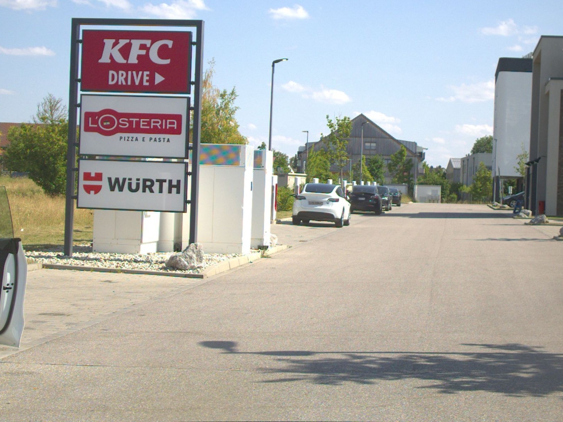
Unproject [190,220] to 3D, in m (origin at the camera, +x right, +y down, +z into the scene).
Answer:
(-1.90, 0.19, 25.22)

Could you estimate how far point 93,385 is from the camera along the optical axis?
9260 mm

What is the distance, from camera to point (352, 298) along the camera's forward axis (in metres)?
16.8

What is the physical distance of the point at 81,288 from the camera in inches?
684

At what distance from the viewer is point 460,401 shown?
8765 mm

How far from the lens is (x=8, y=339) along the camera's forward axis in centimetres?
940

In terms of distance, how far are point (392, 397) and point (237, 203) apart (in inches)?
617

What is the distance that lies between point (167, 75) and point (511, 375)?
12658 millimetres

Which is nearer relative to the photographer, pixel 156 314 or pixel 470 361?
pixel 470 361

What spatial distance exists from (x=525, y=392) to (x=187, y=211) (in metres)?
12.9

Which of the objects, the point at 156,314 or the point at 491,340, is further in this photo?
the point at 156,314

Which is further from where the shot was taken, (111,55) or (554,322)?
(111,55)

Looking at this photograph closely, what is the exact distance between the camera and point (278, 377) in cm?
977

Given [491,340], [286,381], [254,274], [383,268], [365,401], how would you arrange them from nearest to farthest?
[365,401] → [286,381] → [491,340] → [254,274] → [383,268]

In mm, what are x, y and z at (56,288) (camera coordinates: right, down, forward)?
(-3187, 1094, 17082)

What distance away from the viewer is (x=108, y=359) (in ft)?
34.9

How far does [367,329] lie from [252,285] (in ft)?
19.2

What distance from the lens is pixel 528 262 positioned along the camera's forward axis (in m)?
23.9

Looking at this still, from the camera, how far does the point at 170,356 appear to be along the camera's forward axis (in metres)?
10.8

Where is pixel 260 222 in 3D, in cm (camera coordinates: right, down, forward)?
(-43, 24, 2519)

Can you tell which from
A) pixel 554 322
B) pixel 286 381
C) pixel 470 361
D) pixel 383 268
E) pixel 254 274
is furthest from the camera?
pixel 383 268

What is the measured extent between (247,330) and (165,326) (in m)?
0.95

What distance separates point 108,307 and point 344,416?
7419 mm
